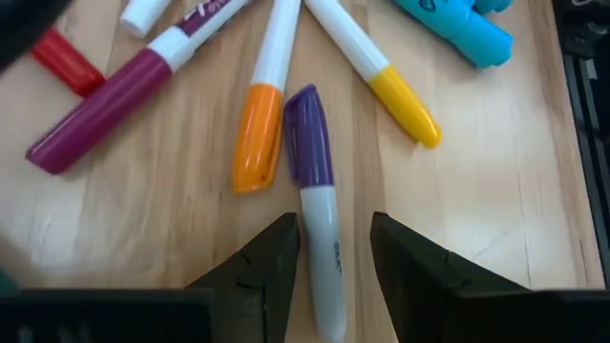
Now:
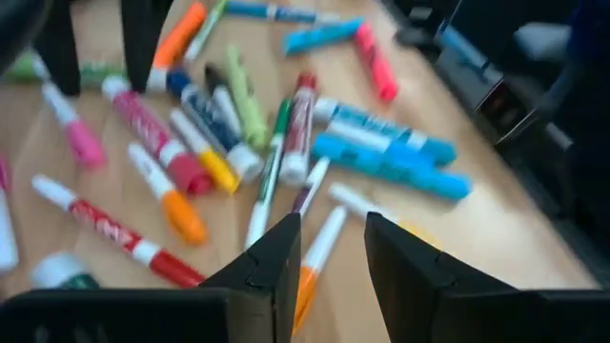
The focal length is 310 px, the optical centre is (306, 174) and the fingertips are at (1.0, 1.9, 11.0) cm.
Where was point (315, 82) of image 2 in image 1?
out of view
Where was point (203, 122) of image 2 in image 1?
out of view
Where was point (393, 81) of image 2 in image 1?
out of view
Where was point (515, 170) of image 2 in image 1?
[568, 60]
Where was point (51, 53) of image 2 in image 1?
out of view
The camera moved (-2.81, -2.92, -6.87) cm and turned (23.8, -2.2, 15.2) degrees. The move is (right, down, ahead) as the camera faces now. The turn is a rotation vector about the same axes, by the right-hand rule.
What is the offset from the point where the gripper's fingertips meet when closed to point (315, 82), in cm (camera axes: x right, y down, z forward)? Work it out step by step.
In image 1: out of view, so can't triangulate
Depth ≈ 27.8 cm
Right of the camera = (x - centre x) * depth / focal length = (315 - 306) * 27.8 / 310 = 0.8 cm
Down from the camera = (y - centre y) * depth / focal length = (82 - 174) * 27.8 / 310 = -8.3 cm
From the fingertips = (right, down, depth) - fingertips = (0.8, -8.3, 27.8) - (1.0, 1.9, 11.0) = (-0.2, -10.2, 16.8) cm
Is that point where the fingertips would close? no
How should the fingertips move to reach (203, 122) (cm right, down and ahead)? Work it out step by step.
In image 1: out of view, so can't triangulate
Depth ≈ 22.1 cm
Right of the camera = (x - centre x) * depth / focal length = (203 - 306) * 22.1 / 310 = -7.3 cm
Down from the camera = (y - centre y) * depth / focal length = (122 - 174) * 22.1 / 310 = -3.7 cm
From the fingertips = (right, down, depth) - fingertips = (-7.3, -3.7, 22.1) - (1.0, 1.9, 11.0) = (-8.3, -5.6, 11.1) cm
Is that point where the fingertips would close? no
